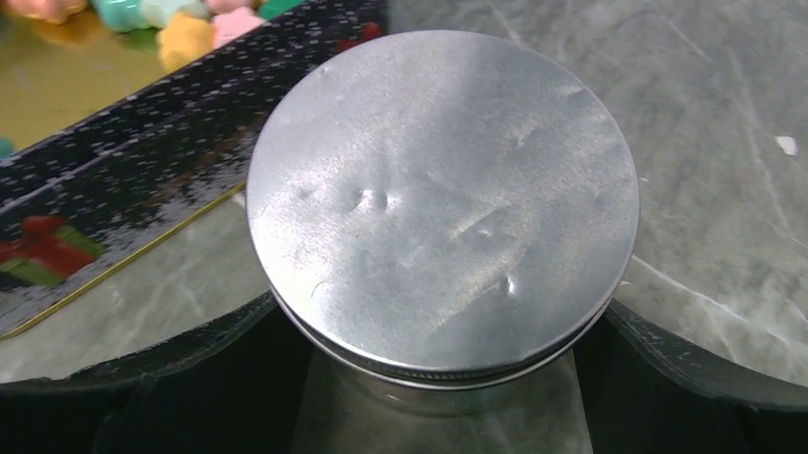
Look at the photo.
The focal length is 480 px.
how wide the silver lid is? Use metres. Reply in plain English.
Approximately 0.079 metres.
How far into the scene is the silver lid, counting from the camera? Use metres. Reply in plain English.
I'd estimate 0.096 metres.
